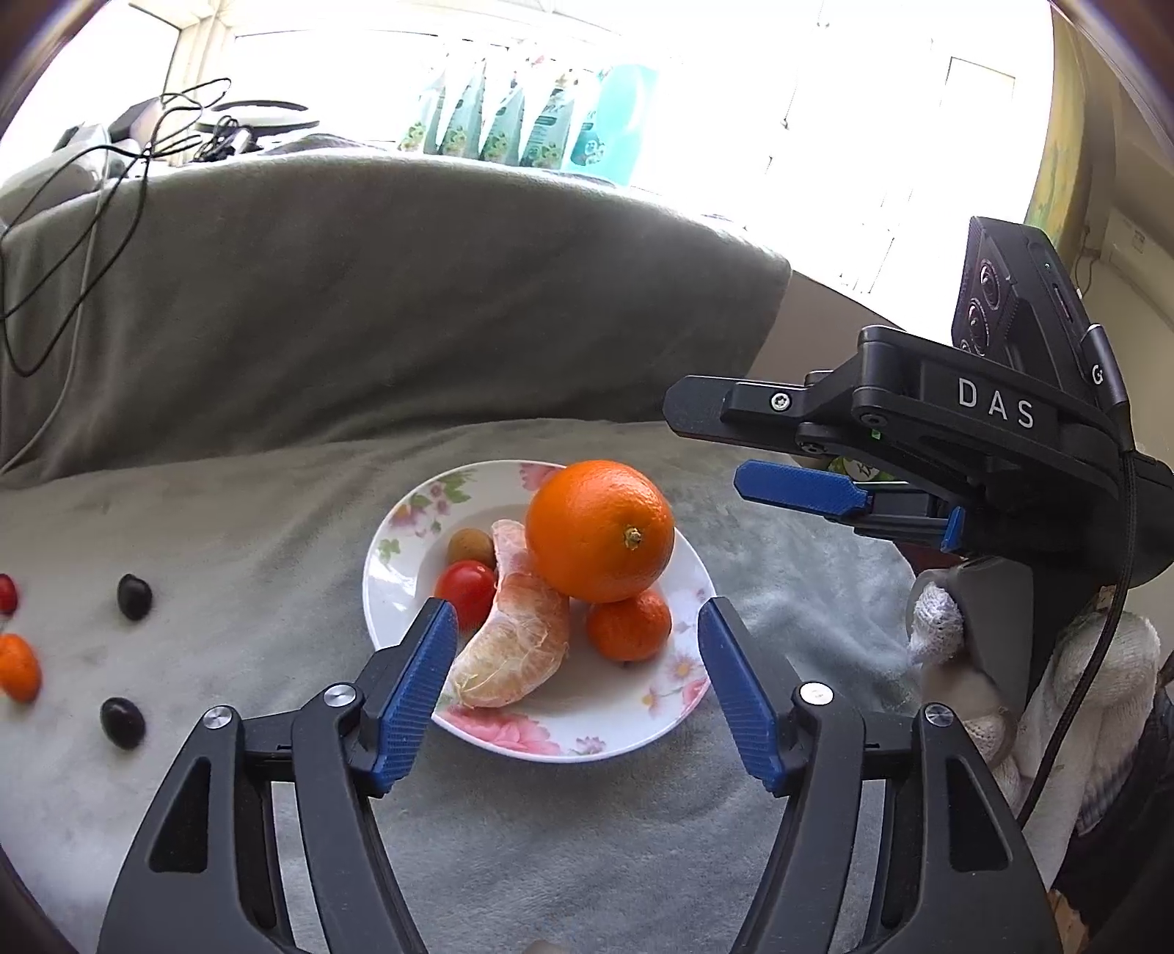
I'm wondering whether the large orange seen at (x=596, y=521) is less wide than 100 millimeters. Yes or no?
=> yes
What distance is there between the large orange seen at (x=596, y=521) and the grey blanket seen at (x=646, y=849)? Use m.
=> around 0.146 meters
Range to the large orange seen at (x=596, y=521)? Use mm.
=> around 173 millimeters
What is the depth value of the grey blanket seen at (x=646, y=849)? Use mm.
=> around 146 millimeters
